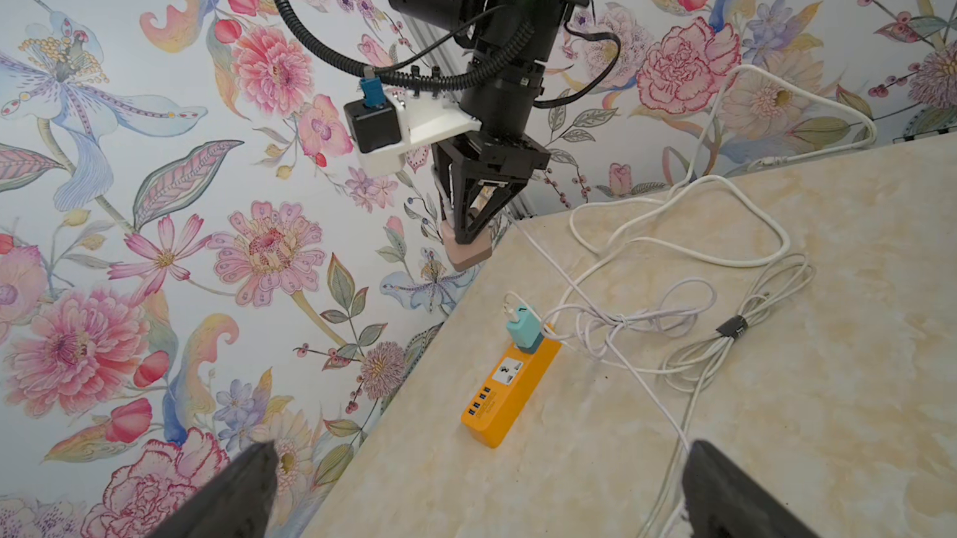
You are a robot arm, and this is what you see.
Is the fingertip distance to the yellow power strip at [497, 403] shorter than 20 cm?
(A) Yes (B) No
(B)
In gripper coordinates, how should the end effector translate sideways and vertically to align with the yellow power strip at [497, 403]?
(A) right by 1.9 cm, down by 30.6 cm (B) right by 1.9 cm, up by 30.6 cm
(A)
